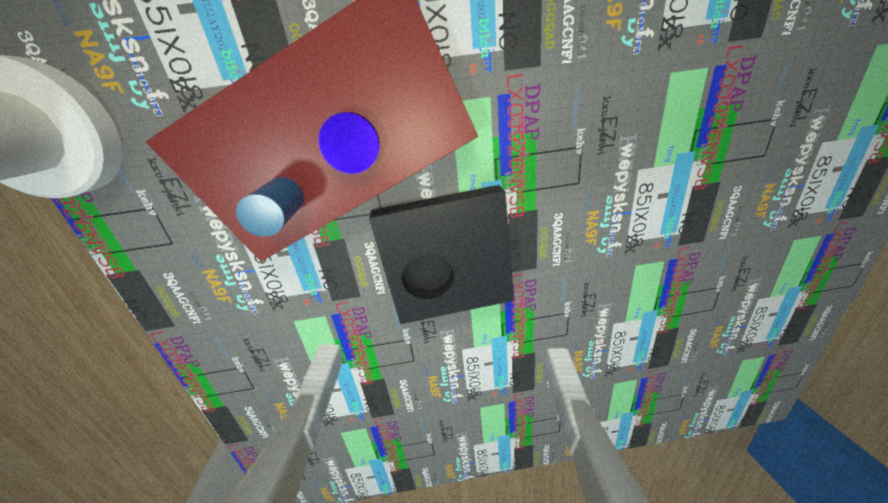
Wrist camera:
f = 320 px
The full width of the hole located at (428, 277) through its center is 4.8 cm.
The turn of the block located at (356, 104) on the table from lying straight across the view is 28°.
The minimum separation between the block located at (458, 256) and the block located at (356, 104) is 1.3 cm.
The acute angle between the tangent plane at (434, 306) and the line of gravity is 90°.
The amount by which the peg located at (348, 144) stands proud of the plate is 1.1 cm.
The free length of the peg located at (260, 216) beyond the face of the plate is 4.6 cm.
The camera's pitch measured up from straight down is 27°.
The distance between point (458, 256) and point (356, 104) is 14.4 cm.
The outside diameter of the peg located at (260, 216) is 2.8 cm.
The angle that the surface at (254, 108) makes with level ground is 0°.
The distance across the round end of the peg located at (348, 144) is 4.0 cm.
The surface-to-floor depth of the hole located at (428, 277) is 1.6 cm.
